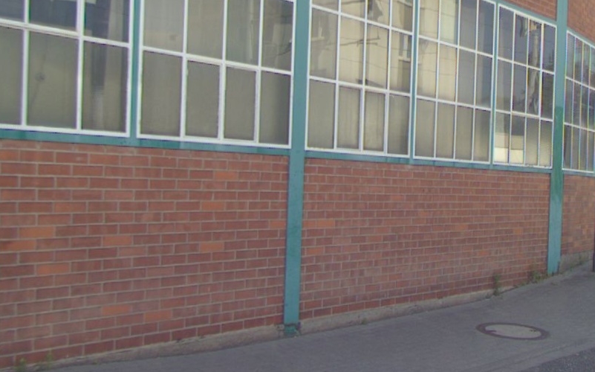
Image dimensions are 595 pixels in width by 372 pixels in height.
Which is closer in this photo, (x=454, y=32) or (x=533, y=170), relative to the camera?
(x=454, y=32)

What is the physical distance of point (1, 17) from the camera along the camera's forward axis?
16.1 ft

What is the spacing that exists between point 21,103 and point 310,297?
3028 mm

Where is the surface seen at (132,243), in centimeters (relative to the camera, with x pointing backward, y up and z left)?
(-563, -41, 123)

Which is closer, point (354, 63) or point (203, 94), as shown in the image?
point (203, 94)

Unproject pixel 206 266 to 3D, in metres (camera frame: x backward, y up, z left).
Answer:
(-6.12, -0.64, 0.74)

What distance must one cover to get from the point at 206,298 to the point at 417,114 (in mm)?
3575

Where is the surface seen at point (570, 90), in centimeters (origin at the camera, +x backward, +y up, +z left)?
(-1061, 135, -402)

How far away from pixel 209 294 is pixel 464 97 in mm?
4519

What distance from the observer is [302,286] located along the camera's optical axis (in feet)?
22.6

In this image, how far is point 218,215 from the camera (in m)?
6.19

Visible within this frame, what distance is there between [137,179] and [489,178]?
497 cm

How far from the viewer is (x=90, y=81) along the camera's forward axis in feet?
18.8

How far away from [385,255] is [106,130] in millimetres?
3388

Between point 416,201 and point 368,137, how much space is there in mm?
872

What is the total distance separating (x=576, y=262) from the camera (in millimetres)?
10961

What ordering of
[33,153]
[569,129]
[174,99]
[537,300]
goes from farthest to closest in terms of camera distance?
[569,129] > [537,300] > [174,99] > [33,153]

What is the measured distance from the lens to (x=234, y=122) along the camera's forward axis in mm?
6616

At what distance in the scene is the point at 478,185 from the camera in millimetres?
8871

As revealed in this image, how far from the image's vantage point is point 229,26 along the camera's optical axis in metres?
6.49

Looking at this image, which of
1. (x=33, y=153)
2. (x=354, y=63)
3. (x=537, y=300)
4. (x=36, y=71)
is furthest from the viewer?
(x=537, y=300)

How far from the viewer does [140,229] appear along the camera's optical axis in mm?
5685

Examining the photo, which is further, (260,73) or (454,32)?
(454,32)
